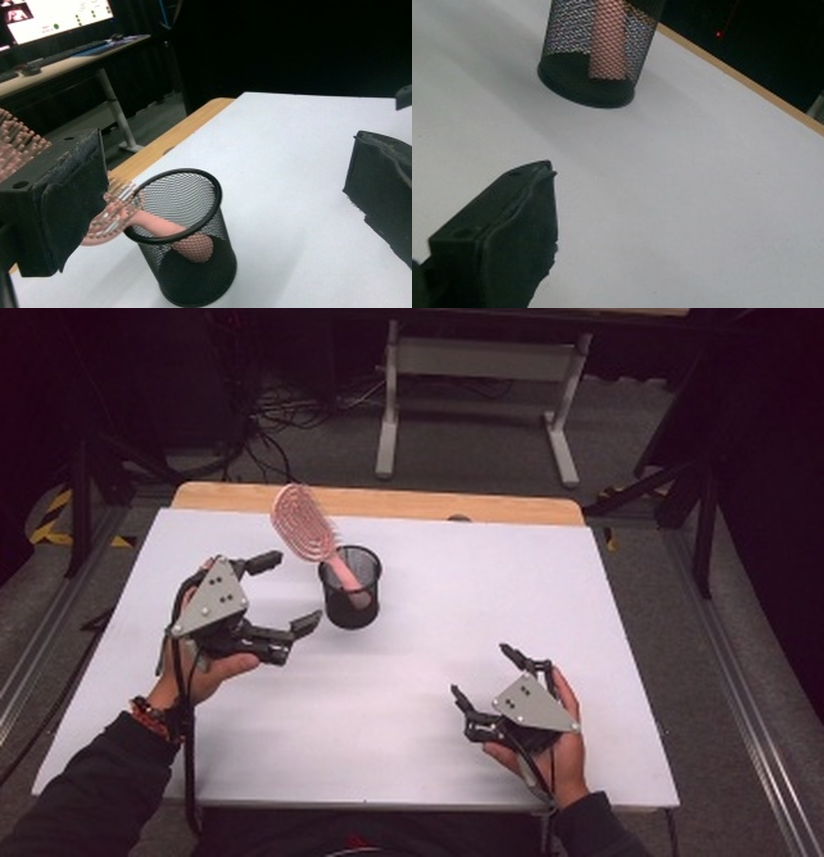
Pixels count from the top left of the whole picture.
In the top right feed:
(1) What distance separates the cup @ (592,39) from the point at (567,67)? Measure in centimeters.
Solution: Roughly 3.0 centimeters in a straight line.
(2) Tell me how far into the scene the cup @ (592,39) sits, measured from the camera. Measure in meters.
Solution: It's roughly 0.265 meters from the lens.
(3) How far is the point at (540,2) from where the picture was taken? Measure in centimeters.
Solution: 44.6 centimeters, roughly.
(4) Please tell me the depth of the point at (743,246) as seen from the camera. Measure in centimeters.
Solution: Around 21.7 centimeters.
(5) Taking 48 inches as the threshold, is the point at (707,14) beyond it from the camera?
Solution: yep
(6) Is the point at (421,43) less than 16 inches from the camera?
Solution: yep
